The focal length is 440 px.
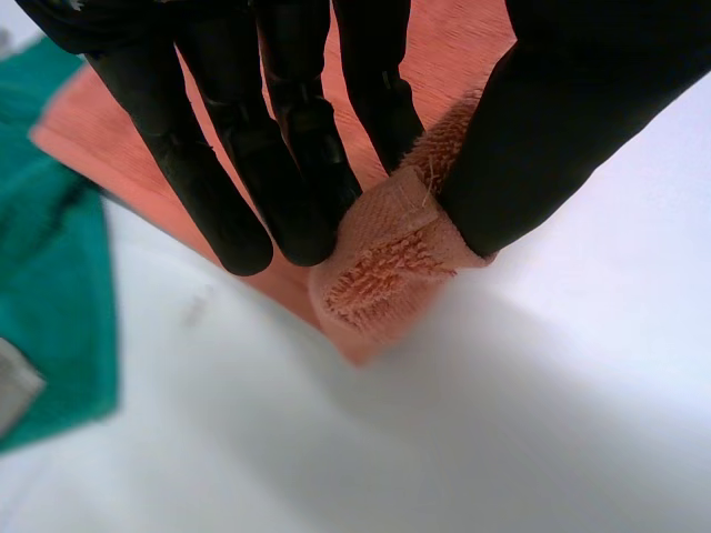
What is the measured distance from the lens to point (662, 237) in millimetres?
223

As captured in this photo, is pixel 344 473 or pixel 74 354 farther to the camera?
pixel 74 354

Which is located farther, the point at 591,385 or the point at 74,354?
the point at 74,354

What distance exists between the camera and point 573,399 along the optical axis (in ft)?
0.68

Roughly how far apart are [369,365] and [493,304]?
0.234 ft

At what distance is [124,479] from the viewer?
22.2cm

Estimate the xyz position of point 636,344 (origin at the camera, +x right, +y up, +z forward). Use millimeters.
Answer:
(136, -36, 210)

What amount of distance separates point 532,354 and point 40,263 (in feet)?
0.96

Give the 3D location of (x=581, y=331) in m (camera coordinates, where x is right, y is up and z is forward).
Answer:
(0.112, -0.030, 0.215)

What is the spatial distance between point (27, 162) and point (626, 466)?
39.2 centimetres

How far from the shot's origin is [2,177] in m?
0.29

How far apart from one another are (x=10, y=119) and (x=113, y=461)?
0.25m

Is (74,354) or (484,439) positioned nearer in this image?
(484,439)

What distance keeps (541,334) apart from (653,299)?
58mm

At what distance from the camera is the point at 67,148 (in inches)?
10.72

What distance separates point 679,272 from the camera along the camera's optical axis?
0.22 m

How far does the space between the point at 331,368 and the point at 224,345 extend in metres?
0.06

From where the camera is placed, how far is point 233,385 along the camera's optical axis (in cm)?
22.9

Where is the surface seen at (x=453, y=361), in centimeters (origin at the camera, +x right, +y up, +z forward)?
(4.9, -4.6, 21.9)

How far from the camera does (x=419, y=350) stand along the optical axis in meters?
0.22

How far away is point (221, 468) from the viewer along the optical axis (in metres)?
0.22
